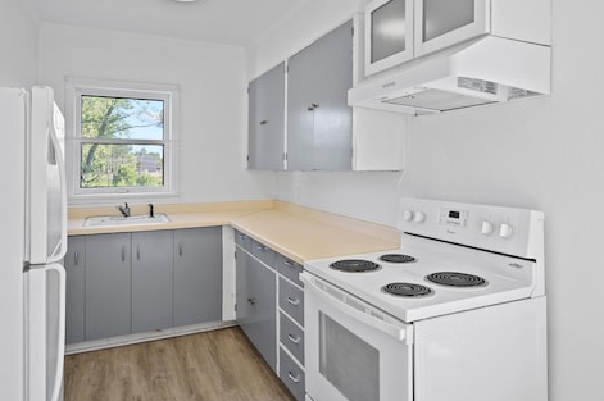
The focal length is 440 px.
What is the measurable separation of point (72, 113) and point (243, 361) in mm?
2383

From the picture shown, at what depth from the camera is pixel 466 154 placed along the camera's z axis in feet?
6.47

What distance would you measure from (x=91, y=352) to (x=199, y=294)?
851 millimetres

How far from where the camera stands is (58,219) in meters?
1.52

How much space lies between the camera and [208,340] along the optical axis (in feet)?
11.0

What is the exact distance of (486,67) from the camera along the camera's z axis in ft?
4.79

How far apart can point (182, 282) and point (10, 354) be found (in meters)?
2.23

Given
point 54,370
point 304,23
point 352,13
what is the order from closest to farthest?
1. point 54,370
2. point 352,13
3. point 304,23

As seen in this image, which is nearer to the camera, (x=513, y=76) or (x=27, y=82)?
(x=513, y=76)

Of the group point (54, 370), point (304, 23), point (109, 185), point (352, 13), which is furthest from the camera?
point (109, 185)

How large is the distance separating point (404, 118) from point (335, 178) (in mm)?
891

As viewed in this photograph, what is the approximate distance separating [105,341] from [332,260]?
2167mm

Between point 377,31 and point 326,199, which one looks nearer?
point 377,31

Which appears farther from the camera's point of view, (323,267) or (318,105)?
(318,105)

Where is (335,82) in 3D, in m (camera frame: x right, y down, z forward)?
(0.18, -0.64, 2.41)

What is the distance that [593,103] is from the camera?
4.77ft

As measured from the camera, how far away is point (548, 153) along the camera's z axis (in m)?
1.60

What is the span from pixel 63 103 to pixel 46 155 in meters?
2.66

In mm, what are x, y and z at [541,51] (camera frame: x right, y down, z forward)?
(861, -532, 1579)

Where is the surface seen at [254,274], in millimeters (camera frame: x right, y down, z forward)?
(-325, 513, 3000)

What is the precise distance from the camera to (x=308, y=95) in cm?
275

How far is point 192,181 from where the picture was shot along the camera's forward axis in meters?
3.98

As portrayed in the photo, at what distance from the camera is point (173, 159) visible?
3.91 metres
